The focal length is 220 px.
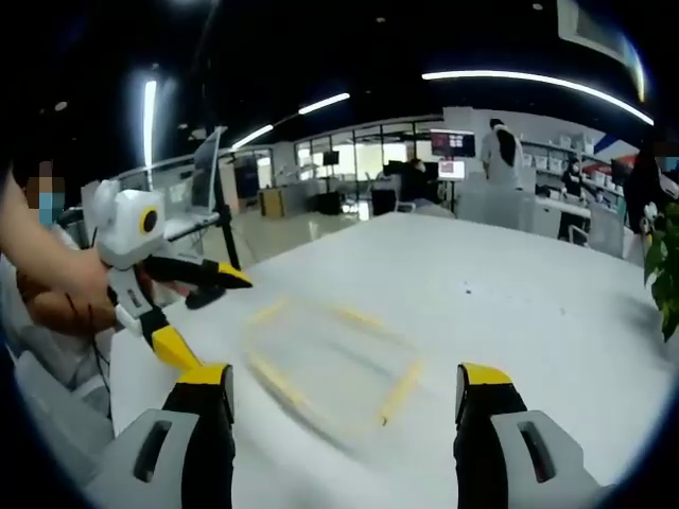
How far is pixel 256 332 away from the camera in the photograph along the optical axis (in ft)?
1.06

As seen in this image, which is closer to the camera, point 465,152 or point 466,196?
point 466,196

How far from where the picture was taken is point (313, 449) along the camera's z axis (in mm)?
154

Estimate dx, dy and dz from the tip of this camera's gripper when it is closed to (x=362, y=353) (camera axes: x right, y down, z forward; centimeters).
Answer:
(1.3, 6.6, 14.7)

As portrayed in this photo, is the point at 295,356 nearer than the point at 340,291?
Yes

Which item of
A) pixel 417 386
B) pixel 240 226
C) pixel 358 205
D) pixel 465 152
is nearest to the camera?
pixel 417 386

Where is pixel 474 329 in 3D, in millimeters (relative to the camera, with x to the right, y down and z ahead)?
(195, 103, 283)

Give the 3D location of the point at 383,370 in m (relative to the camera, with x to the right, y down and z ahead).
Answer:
(0.048, 0.132, 0.243)

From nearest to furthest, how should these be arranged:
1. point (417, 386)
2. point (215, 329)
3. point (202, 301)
point (417, 386) → point (215, 329) → point (202, 301)

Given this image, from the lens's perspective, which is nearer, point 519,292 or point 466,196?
point 519,292

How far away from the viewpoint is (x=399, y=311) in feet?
1.15

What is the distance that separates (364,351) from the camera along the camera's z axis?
0.28 metres

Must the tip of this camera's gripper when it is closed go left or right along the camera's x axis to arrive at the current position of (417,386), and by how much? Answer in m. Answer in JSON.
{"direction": "right", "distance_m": 0.072}

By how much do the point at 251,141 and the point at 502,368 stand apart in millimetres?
5994

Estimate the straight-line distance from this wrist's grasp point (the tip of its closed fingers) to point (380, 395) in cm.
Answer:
12.6

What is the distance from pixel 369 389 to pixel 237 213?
539.0 cm

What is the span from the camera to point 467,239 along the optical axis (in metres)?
0.66

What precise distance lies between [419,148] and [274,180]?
3520 mm

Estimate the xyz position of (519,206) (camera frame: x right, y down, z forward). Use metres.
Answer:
(0.934, -0.287, 0.902)

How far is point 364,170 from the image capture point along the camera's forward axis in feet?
17.12

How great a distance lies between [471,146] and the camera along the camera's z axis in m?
2.40

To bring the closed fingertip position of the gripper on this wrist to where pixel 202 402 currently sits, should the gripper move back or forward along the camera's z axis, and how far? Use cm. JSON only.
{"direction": "back", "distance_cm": 6.6}

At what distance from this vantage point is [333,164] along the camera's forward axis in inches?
171.73

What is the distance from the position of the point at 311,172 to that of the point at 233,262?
15.586 feet

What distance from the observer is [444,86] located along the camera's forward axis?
318.0cm

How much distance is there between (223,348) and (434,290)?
1.238 feet

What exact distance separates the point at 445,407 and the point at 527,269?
446mm
